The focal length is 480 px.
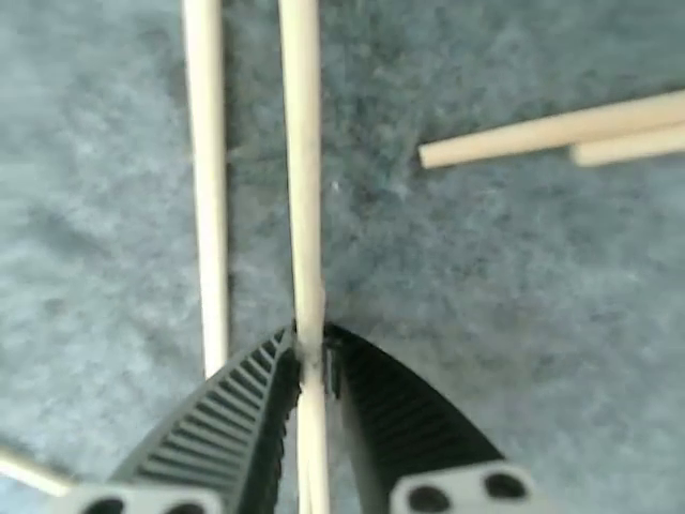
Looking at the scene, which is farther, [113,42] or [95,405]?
[95,405]

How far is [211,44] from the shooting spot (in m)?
0.09

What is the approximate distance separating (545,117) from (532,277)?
42 millimetres

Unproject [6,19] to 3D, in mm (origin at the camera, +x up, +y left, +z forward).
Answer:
(43, 60, 87)

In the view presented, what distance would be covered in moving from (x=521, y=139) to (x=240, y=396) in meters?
0.08

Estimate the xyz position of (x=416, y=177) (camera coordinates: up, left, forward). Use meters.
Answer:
(0.018, -0.017, 0.106)

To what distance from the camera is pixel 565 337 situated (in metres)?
0.14

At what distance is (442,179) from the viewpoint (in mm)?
106

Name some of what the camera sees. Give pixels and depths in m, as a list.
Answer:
- chopstick (303, 193): 0.104 m

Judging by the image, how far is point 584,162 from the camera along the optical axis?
0.335 ft

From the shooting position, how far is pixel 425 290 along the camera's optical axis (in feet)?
0.41

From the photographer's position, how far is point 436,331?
133 millimetres

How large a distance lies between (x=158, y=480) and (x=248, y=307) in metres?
0.05

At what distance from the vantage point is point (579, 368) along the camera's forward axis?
0.464ft

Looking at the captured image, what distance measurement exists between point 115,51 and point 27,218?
0.05 metres

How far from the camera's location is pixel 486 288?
0.12 metres

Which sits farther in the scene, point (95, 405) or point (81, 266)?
point (95, 405)

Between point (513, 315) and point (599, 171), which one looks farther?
point (513, 315)
